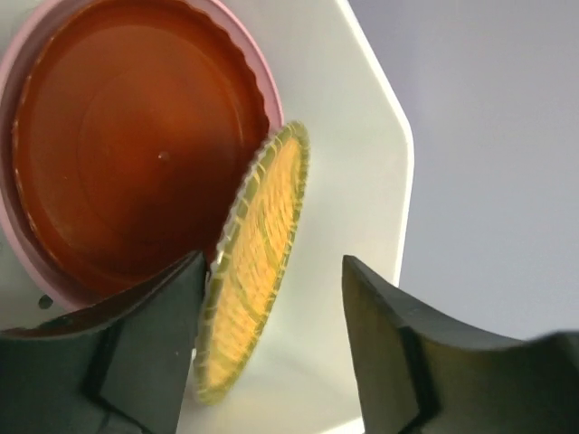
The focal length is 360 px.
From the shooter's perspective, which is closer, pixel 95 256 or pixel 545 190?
pixel 95 256

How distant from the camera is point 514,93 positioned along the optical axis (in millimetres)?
300

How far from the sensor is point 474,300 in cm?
55.9

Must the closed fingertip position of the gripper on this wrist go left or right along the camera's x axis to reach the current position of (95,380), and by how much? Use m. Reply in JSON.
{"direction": "left", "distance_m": 0.030}

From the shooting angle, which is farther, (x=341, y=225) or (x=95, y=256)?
(x=341, y=225)

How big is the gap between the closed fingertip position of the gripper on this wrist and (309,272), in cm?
23.3

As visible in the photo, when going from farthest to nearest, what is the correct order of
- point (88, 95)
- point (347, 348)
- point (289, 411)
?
point (347, 348), point (289, 411), point (88, 95)

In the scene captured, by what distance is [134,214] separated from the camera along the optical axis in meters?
0.196

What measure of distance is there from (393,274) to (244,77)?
21.9cm

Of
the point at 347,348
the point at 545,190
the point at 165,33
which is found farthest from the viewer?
the point at 545,190

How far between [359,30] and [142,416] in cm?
25.2

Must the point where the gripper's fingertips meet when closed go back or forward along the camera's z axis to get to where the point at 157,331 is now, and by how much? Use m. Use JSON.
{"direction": "back", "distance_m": 0.054}

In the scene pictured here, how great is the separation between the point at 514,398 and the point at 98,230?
0.616 ft

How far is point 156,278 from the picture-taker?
4.34 inches

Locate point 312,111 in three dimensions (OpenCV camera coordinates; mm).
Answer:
(23, -102, 334)

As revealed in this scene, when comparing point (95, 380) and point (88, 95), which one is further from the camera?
point (88, 95)

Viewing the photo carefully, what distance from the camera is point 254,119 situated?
0.795ft

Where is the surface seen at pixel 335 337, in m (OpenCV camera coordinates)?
(0.045, 0.114, 0.340)

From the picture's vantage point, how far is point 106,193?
0.185 meters

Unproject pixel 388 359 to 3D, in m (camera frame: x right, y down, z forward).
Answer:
(0.023, 0.032, 0.080)

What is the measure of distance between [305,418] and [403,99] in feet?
0.972

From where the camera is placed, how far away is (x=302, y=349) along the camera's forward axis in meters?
0.350

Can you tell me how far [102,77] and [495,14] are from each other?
0.276m

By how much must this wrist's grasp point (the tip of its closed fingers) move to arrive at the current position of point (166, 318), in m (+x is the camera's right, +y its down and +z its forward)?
(-0.029, 0.011, -0.048)

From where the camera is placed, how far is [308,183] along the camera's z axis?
0.410 metres

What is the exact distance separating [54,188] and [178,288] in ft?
0.323

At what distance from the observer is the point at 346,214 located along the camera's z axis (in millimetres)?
377
